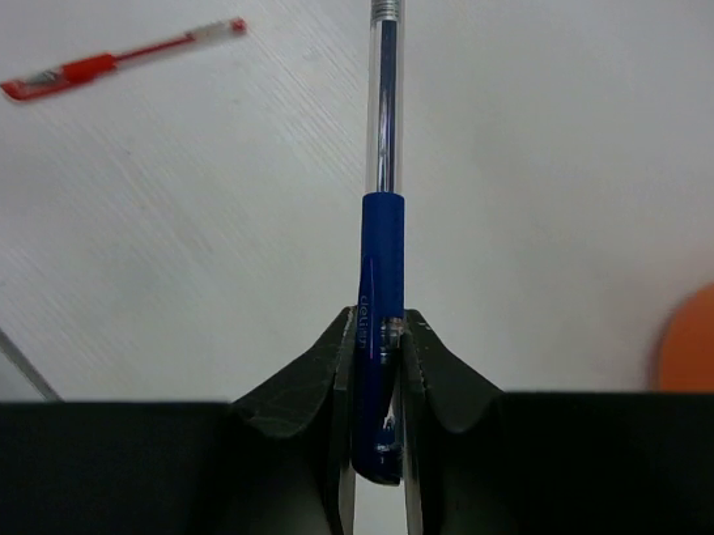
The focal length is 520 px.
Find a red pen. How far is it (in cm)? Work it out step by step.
Position in the image: (71, 75)
Edges: (7, 94), (245, 23)
Size in pixels = sqrt((245 - 7)^2 + (94 - 23)^2) = 248 px
Physical size ≈ 14.9 cm
Distance = focal length * physical size / size in pixels = 520 * 14.9 / 248 = 31.2 cm
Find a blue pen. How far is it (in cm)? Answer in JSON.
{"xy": [375, 432], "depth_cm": 11.5}
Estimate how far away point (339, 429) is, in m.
0.090
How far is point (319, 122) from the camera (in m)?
0.334
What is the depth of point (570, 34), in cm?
36.7
